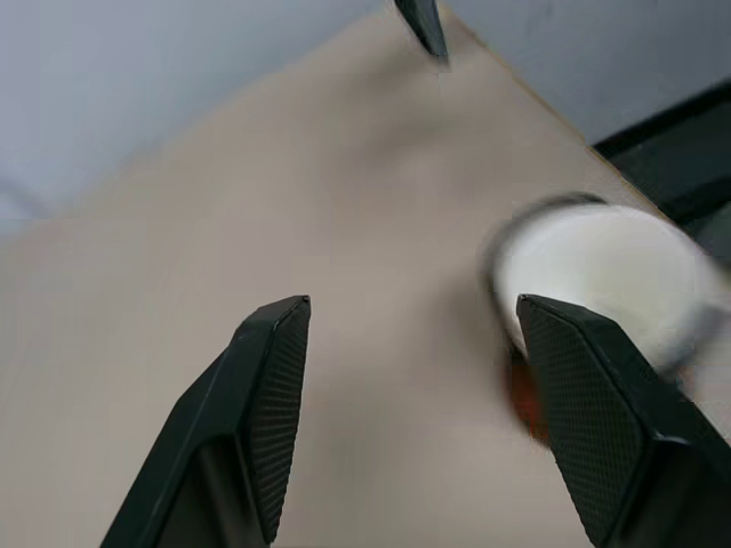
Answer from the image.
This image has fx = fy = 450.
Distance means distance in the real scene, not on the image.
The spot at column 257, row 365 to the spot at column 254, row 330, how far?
1.0 cm
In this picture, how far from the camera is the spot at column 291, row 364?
8.3 cm
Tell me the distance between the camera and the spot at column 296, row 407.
8.5 cm
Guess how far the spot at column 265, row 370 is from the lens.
6.8 cm
